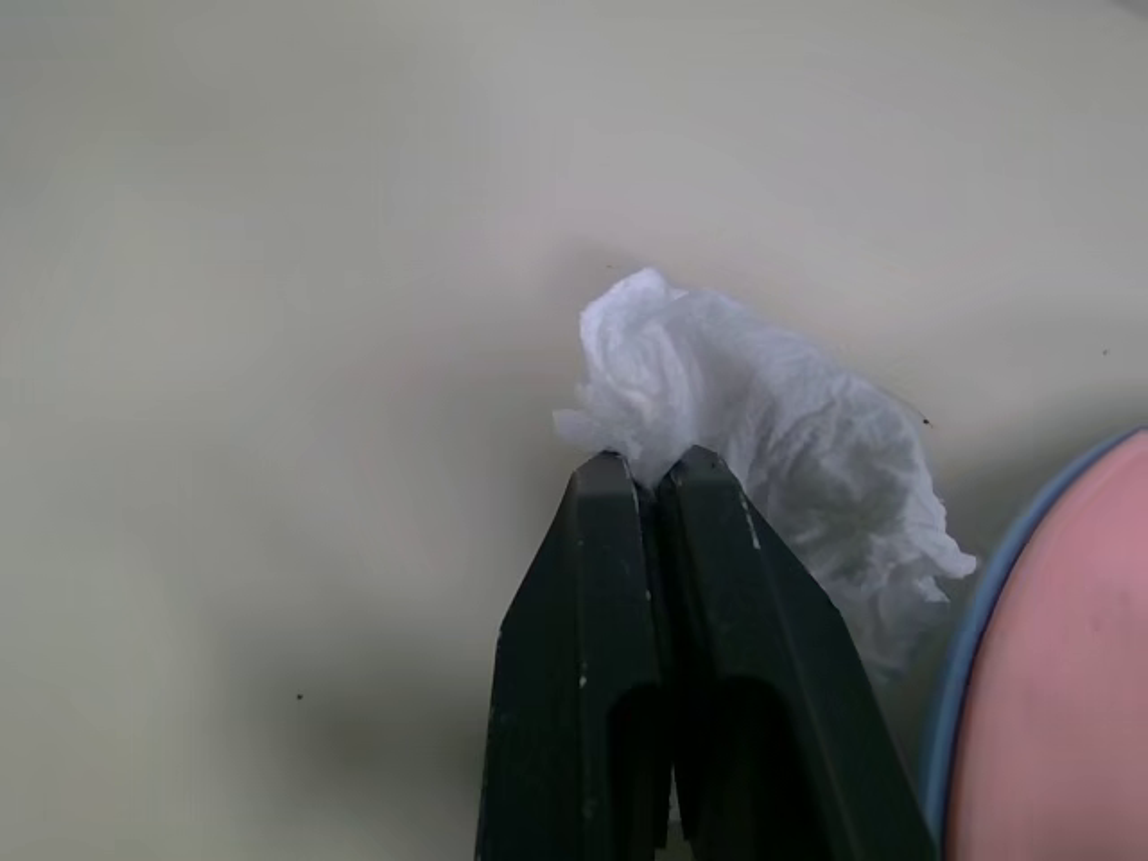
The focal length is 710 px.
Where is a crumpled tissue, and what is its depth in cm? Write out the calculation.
Pixel: (772, 431)
Edge pixels: (586, 306), (940, 584)
Size in the image = √((940 − 586)² + (584 − 306)²) = 450 px
Actual size ≈ 5.8 cm
Depth = focal length × actual size / size in the image = 710 × 5.8 / 450 = 9.2 cm
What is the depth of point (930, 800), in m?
0.081
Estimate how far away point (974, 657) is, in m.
0.092
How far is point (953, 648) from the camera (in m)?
0.093
